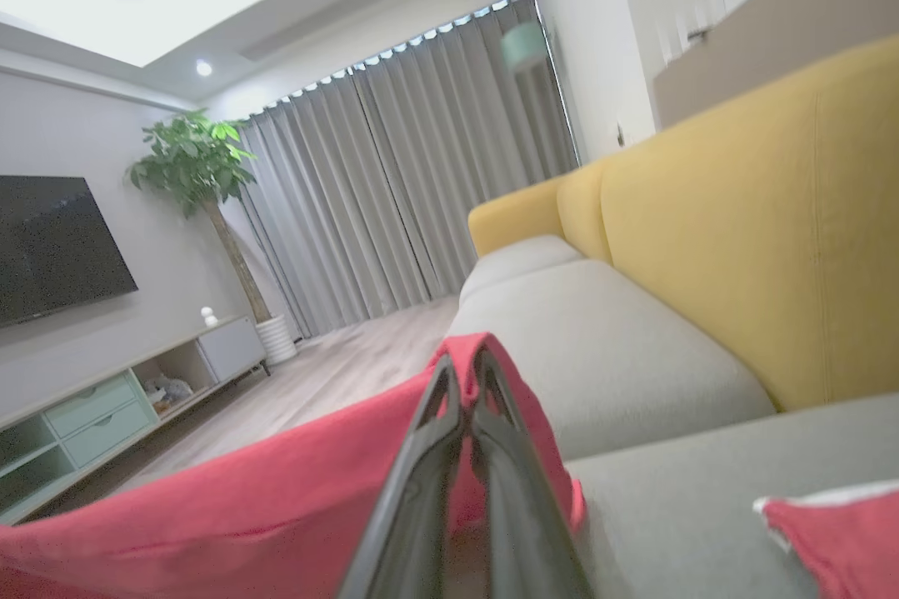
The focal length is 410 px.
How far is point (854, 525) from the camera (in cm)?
21.9
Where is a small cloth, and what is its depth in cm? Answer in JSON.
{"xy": [894, 537], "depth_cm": 20.3}
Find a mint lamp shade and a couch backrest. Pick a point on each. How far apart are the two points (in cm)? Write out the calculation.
Mint lamp shade: pixel (524, 47), depth: about 266.6 cm
Couch backrest: pixel (798, 210), depth: about 43.5 cm
Difference across the image: about 174.3 cm
Depth difference = 266.6 - 43.5 = 223.1 cm
Straight-line distance = sqrt(difference across the image^2 + depth difference^2) = sqrt(174.3^2 + 223.1^2) = 283.1 cm
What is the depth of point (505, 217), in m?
2.709
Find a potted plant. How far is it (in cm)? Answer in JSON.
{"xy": [191, 167], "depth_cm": 280.5}
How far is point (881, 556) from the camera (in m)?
0.192
